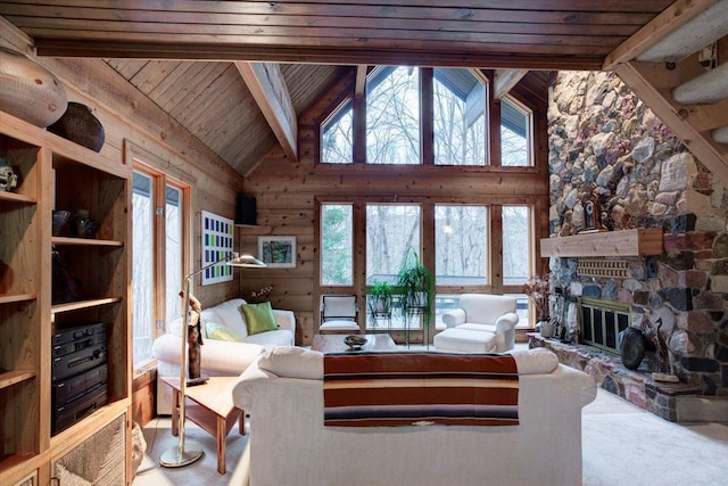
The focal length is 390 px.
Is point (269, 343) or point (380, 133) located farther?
point (380, 133)

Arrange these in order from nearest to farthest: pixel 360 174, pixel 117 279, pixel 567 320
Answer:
pixel 117 279, pixel 567 320, pixel 360 174

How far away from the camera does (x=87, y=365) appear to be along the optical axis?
6.26ft

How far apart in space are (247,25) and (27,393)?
5.97ft

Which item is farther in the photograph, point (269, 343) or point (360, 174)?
point (360, 174)

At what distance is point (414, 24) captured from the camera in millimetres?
1856

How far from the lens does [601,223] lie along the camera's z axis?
435 centimetres

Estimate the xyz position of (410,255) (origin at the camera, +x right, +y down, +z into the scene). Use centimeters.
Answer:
(72, 19, 613)

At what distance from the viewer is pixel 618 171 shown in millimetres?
4164

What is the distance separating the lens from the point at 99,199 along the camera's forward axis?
2.12m

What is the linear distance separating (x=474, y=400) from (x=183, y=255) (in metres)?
3.18

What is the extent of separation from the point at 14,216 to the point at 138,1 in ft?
3.32

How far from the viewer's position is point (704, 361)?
10.7 feet

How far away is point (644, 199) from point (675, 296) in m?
0.96

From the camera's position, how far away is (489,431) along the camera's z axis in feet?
6.46

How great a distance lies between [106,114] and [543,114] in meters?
5.95

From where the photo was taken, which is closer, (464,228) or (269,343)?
(269,343)

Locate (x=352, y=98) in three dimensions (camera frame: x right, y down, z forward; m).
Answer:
(-0.19, -2.25, 6.14)

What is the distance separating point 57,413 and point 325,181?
15.5 ft

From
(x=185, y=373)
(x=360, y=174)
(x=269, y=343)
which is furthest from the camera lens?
(x=360, y=174)

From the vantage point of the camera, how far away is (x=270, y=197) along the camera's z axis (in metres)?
6.02

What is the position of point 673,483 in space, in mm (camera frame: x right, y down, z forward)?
(1837, 1422, 2334)

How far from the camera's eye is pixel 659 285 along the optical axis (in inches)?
142
